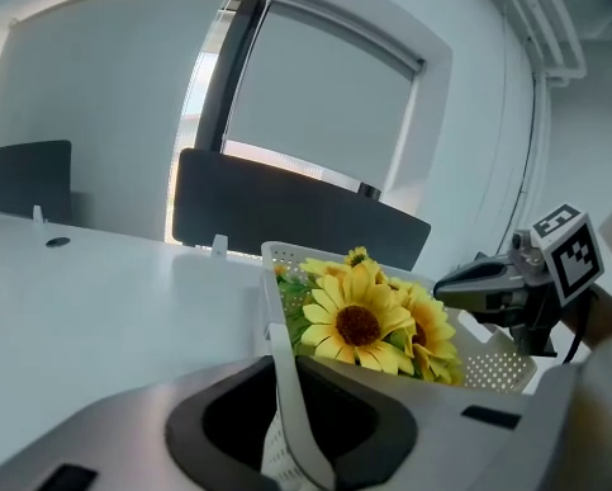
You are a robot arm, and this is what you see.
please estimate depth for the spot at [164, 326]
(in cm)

21.0

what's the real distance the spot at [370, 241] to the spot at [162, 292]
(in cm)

54.9

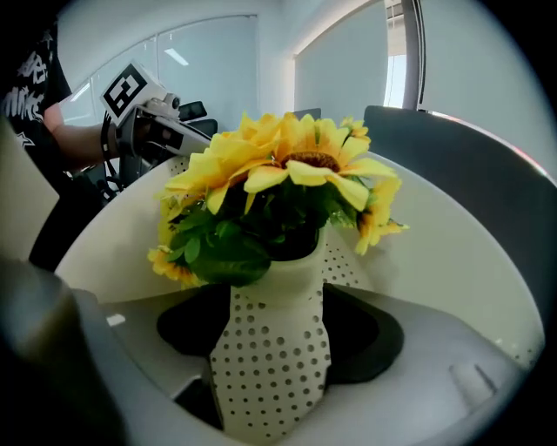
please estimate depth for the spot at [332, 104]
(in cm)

67.7

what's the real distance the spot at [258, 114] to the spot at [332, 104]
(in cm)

100.7

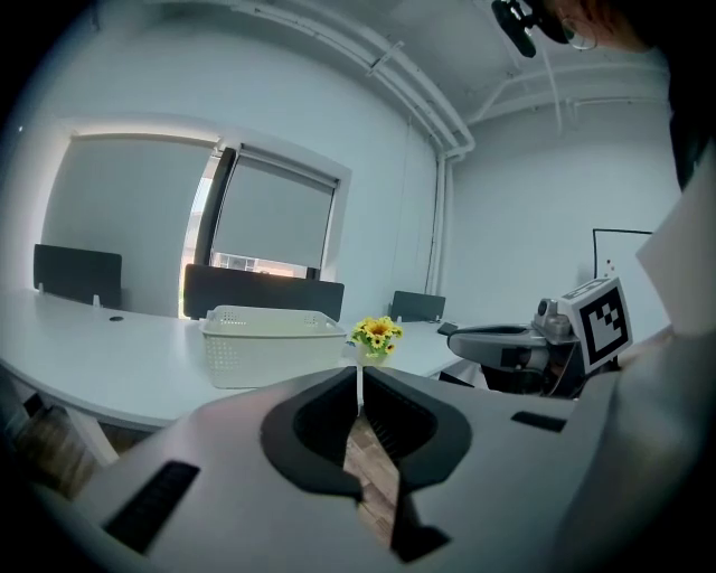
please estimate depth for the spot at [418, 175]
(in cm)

142.5

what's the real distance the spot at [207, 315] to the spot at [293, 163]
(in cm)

101.8

